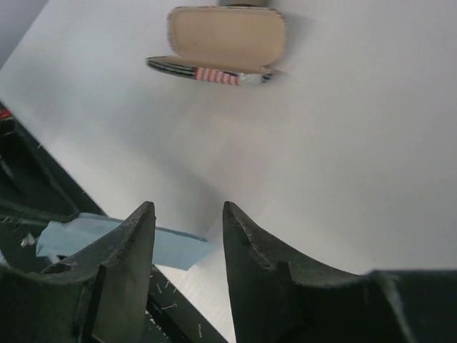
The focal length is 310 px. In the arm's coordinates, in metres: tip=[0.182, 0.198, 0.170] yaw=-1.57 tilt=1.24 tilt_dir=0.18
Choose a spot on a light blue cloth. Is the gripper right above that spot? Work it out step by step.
Light blue cloth: pixel (181, 248)
Where the gripper would land: (270, 237)
Error right in the picture ≈ -0.068 m
Error up in the picture ≈ -0.011 m
Picture right, in the arm's axes = (cos(yaw), sin(yaw)) = (cos(-1.57), sin(-1.57)) = (0.001, -1.000)
Picture up, in the arm's axes = (-sin(yaw), cos(yaw)) = (1.000, 0.001)
Move = error right × picture right + error up × picture up = -0.068 × (0.001, -1.000) + (-0.011) × (1.000, 0.001) = (-0.011, 0.068) m
Goal = tip + move = (0.182, 0.198) + (-0.011, 0.068) = (0.171, 0.266) m
Distance to move = √((-0.011)² + 0.068²) = 0.069 m
Lined up (within 0.02 m)? 0.069 ≥ 0.02, so no
